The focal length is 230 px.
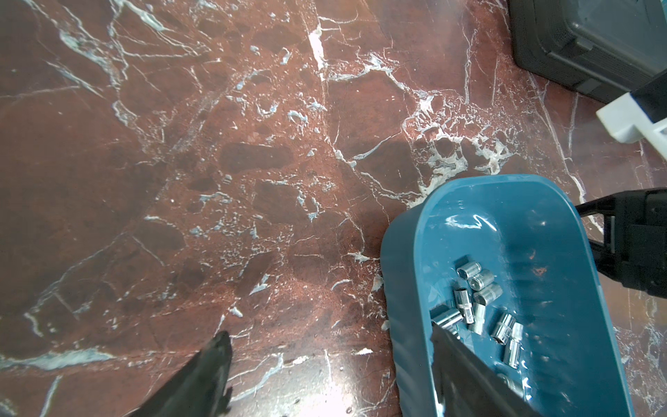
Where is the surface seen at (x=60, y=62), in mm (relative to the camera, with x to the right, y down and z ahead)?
(-176, -88, 150)

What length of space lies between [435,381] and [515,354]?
187 mm

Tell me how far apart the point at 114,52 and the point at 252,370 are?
0.735 feet

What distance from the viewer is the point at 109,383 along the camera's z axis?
0.132 meters

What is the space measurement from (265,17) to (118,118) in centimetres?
13.7

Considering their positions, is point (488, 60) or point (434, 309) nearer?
point (434, 309)

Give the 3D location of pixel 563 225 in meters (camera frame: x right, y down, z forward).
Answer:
(0.189, 0.014, 0.191)

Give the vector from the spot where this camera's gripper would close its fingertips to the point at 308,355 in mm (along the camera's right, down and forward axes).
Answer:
(-18, 49, 73)

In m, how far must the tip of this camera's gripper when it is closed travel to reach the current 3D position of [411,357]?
0.083

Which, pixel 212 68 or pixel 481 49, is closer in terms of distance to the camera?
pixel 212 68

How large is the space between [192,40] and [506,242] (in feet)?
1.067

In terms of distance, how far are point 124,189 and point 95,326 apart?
77 mm

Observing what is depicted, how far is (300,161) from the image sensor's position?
0.625 ft

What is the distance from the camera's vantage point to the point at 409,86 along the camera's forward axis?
24.1cm

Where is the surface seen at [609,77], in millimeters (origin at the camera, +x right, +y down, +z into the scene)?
(360, -159, 304)

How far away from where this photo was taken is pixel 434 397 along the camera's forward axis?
0.128 meters

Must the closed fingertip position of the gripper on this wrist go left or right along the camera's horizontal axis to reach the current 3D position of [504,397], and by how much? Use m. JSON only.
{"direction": "right", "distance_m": 0.045}

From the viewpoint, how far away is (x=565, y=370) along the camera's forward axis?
19.9 centimetres

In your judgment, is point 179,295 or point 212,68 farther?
point 212,68

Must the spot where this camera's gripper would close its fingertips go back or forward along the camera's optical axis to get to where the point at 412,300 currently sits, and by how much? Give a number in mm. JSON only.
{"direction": "forward", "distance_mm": 44}

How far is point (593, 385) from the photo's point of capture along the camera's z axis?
0.183 metres

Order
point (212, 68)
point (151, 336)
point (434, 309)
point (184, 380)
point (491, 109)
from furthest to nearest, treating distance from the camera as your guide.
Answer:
point (491, 109), point (434, 309), point (212, 68), point (151, 336), point (184, 380)

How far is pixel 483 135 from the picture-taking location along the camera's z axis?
26.4cm

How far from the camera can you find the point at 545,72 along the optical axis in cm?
30.6

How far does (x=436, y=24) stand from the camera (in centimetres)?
27.0

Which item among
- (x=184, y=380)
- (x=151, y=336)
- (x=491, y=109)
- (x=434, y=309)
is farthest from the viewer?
(x=491, y=109)

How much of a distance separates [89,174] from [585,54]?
1.604 ft
